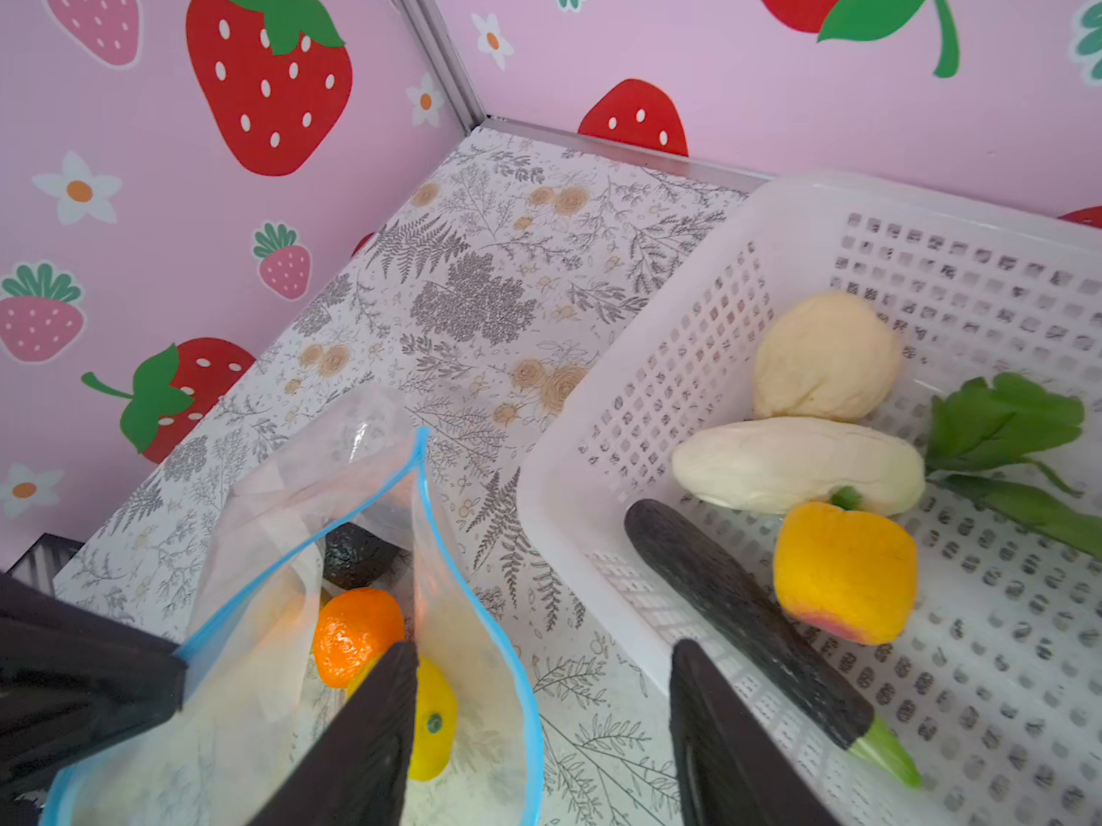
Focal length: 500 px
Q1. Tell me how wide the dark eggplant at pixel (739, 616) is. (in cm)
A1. 2.7

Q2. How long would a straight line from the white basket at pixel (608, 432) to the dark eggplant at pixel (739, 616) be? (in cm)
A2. 11.3

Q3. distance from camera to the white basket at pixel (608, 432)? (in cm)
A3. 28.8

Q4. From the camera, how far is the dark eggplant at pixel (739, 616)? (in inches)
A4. 10.2

